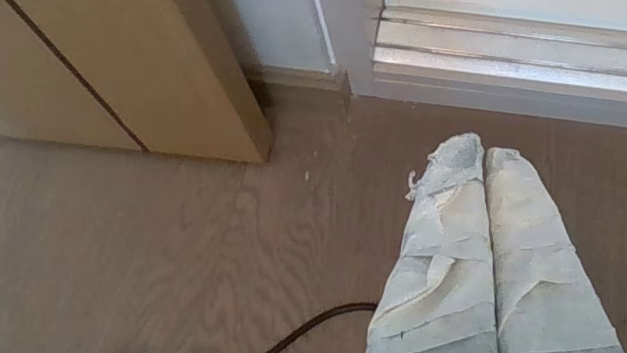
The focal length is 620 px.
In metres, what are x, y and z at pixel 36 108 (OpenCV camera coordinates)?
(-0.308, -0.077, 0.762)

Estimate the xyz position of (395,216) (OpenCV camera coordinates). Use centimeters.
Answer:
(10.2, 4.9, 74.6)

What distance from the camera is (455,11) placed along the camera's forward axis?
2.599 ft

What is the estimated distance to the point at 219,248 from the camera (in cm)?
77.8

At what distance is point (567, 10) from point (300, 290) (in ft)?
1.61

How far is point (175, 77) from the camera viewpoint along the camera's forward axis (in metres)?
0.63

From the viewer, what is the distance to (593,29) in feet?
2.45

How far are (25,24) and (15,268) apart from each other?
34.3cm

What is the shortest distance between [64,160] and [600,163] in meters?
0.69

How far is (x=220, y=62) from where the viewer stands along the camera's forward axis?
2.042 feet

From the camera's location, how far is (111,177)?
0.84m

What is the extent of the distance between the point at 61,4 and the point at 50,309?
0.39 m

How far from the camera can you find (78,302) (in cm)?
78.0

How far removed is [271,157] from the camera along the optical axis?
2.686 feet

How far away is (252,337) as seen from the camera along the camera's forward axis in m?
0.72

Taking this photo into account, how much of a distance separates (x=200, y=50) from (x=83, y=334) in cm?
38.2

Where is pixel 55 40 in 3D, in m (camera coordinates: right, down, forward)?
(-0.231, -0.124, 0.612)

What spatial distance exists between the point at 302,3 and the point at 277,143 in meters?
0.21
